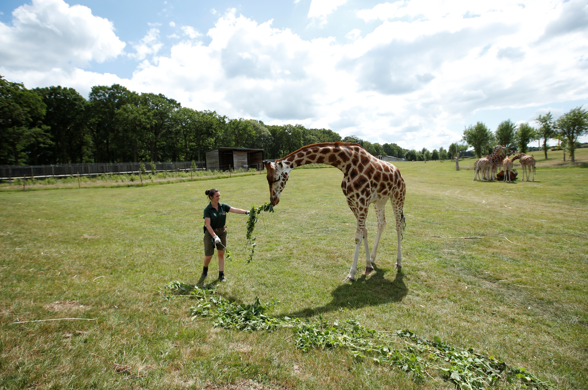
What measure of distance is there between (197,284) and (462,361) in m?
5.02

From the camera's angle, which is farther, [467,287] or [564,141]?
[564,141]

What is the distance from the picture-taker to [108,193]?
22.1 m

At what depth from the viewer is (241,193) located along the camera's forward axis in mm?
20188

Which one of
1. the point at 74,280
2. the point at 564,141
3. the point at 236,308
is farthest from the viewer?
the point at 564,141

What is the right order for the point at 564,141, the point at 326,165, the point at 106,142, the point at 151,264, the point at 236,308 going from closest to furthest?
the point at 236,308
the point at 151,264
the point at 564,141
the point at 106,142
the point at 326,165

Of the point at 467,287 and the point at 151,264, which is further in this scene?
the point at 151,264

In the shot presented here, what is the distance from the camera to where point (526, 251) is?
24.2ft

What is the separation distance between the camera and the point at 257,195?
61.0 feet

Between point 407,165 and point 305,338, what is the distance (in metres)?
69.7

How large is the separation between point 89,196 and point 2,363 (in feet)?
70.8

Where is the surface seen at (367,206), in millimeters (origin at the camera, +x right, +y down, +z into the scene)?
(1826, 297, 6289)

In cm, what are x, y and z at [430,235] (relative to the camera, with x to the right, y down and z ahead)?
(503, 151, 930)

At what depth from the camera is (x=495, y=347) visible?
3701 millimetres

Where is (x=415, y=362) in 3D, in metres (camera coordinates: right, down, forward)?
(1.59, 2.19, 3.30)

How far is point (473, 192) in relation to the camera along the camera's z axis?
19.2m

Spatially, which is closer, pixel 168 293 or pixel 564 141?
pixel 168 293

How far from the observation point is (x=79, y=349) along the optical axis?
125 inches

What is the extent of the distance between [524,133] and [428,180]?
33.1 metres

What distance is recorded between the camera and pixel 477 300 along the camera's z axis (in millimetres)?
5066

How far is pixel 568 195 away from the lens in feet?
50.7

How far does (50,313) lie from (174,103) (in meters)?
71.8

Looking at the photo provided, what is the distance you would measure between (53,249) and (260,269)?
20.8 ft
